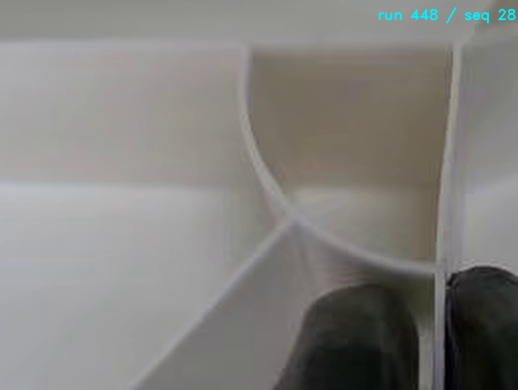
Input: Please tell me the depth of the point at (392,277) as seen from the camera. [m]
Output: The point at (392,277) has a depth from the camera of 0.098 m.
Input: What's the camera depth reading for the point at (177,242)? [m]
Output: The distance from the camera to the point at (177,242) comes out to 0.145 m.
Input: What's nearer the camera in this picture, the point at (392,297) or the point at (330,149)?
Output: Of the point at (392,297) and the point at (330,149), the camera is closer to the point at (392,297).
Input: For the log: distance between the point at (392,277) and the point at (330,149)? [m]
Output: Measured in 3D, the distance from the point at (392,277) to the point at (330,149) is 0.041 m.
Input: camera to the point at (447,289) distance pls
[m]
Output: In this image, the depth of the point at (447,289) is roughly 0.093 m.
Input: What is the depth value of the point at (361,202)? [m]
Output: The estimated depth of the point at (361,202) from the camera is 0.138 m.
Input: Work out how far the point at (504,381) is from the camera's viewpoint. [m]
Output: The depth of the point at (504,381) is 0.067 m.
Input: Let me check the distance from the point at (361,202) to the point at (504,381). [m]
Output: A string stretched from the point at (361,202) to the point at (504,381) would measure 0.072 m.
